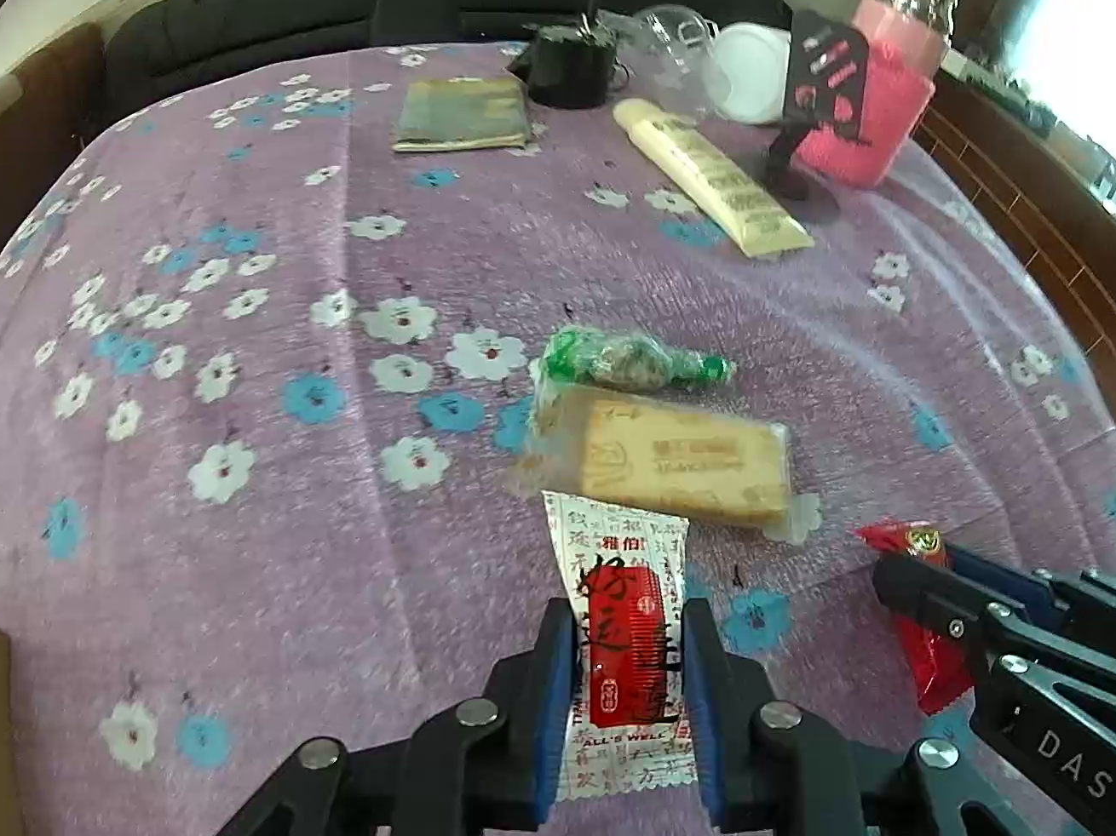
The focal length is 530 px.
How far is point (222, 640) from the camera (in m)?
0.113
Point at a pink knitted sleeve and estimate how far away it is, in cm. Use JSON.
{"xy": [894, 120], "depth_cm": 25.0}
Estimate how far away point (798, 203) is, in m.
0.278
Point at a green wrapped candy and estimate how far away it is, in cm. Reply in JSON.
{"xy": [630, 363], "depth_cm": 16.8}
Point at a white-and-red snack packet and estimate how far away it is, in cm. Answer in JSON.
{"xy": [622, 554], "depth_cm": 11.9}
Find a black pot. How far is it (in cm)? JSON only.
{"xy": [571, 69], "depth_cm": 26.3}
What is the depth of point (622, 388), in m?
0.172
